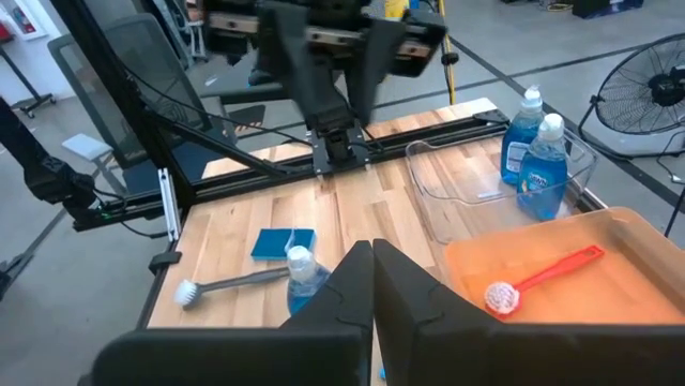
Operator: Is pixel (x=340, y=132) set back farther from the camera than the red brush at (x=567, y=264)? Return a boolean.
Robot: true
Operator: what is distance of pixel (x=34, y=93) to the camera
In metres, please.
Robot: 4.694
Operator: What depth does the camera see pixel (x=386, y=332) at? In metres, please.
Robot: 0.084
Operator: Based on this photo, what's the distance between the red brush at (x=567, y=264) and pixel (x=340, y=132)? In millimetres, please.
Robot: 472
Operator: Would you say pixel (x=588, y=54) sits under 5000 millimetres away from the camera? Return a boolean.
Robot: true
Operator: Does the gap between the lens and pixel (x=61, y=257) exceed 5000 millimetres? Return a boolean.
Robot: false
